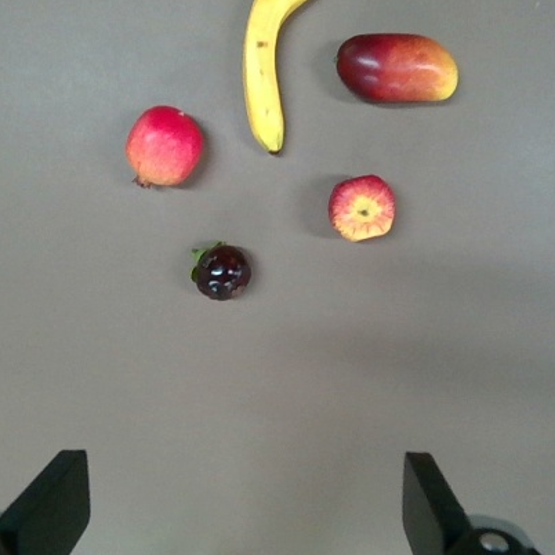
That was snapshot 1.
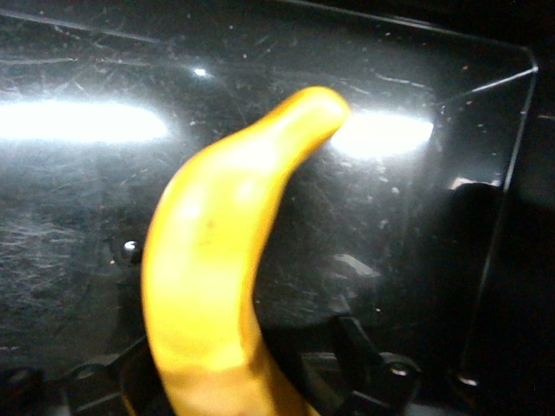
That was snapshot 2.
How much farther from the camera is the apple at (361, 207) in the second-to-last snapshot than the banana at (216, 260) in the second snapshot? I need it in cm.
42.8 cm
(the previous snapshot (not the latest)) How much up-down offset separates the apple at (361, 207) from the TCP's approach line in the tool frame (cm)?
9.9 cm up
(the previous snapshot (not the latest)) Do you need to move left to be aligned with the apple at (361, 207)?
No
